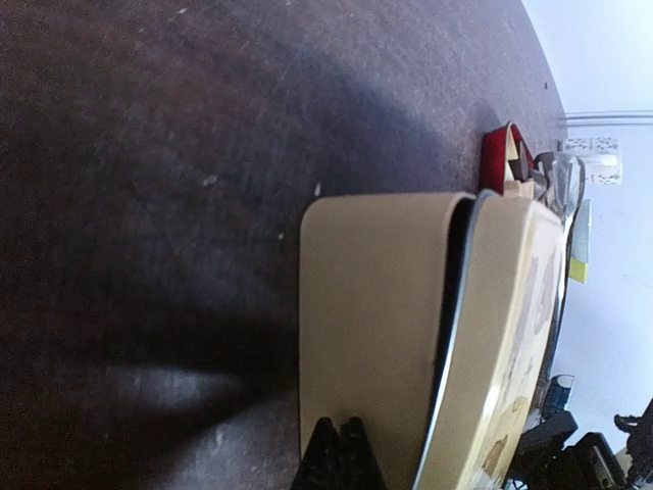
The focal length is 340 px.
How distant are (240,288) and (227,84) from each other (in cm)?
5.8

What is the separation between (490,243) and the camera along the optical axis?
78mm

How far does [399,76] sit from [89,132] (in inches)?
5.18

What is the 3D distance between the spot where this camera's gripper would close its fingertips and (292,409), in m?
0.025

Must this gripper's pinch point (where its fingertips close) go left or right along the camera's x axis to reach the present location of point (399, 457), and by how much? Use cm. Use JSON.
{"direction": "right", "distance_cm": 1.7}

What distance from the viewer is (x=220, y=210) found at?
0.291 feet

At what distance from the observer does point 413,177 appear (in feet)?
0.510

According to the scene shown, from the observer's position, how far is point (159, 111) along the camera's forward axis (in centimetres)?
7.3

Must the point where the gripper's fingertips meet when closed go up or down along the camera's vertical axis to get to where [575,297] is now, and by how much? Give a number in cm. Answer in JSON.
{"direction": "down", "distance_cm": 4.3}

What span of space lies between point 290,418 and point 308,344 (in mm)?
30

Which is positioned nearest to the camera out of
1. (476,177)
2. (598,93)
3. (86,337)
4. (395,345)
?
(86,337)

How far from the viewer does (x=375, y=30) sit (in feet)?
0.424

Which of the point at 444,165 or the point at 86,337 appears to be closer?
the point at 86,337

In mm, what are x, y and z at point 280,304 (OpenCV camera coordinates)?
(-17, 15, 106)

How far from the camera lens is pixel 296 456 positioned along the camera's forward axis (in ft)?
0.377

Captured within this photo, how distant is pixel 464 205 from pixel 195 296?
0.074m

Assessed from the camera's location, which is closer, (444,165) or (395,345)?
(395,345)

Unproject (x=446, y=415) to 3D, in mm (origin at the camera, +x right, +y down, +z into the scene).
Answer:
(29, 41, 79)

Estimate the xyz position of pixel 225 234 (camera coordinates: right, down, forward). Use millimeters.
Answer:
(-30, -6, 90)

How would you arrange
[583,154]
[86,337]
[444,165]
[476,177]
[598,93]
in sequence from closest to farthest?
[86,337]
[444,165]
[476,177]
[583,154]
[598,93]

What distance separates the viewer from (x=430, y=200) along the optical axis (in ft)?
0.274

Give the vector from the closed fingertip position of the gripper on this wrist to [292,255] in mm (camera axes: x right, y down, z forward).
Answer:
(-15, -53, 15)

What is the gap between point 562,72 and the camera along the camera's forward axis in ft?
1.732

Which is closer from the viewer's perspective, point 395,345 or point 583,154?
point 395,345

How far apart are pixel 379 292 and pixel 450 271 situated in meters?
0.019

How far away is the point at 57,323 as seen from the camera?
0.059m
